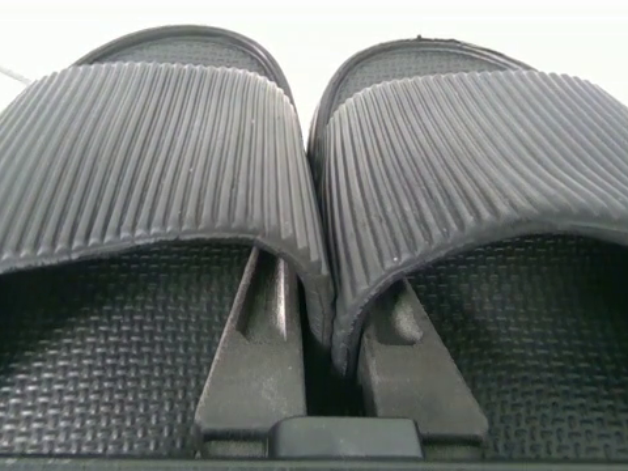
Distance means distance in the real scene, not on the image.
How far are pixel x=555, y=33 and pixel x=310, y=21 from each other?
Roughly 212 mm.
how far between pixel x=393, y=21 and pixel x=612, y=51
Roughly 180 mm.
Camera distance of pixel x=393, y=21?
Roughly 386 mm.
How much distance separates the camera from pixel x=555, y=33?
Roughly 371 mm.
